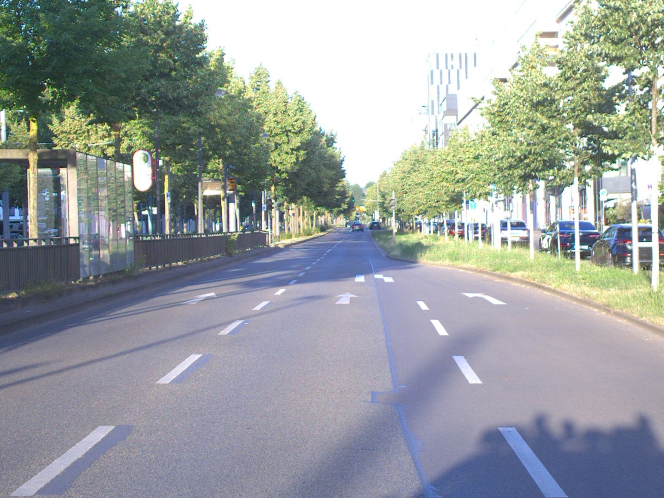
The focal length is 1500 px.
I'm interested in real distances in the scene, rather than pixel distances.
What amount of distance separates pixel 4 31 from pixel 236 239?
32.8 meters

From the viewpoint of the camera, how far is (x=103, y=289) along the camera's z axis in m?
30.0

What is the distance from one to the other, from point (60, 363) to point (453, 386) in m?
4.44

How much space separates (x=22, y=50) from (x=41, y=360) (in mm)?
12202

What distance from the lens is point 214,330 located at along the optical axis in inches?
812

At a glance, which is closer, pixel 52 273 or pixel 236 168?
pixel 52 273

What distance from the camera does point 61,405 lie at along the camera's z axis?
12346mm

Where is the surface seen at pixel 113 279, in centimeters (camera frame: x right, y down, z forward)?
(-459, 64, 3146)

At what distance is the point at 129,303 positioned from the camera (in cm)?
2759

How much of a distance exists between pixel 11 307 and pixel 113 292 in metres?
5.87

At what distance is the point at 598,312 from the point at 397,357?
894cm

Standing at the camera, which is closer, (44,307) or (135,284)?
(44,307)

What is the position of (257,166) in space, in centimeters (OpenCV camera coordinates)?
(-349, -386, 7031)

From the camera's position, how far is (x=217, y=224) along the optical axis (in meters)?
58.7

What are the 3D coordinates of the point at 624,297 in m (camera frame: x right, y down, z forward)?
(5.00, 0.82, 25.66)

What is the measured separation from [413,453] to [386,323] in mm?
12007

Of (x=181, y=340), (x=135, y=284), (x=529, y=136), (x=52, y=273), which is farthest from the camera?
(x=529, y=136)

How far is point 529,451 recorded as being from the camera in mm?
9991

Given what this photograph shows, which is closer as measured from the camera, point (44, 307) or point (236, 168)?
point (44, 307)

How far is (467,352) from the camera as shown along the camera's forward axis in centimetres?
1769

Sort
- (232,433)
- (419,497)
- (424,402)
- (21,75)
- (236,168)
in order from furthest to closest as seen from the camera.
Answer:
(236,168)
(21,75)
(424,402)
(232,433)
(419,497)

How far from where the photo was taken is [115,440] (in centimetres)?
1047

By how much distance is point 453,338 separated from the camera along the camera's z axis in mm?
19308
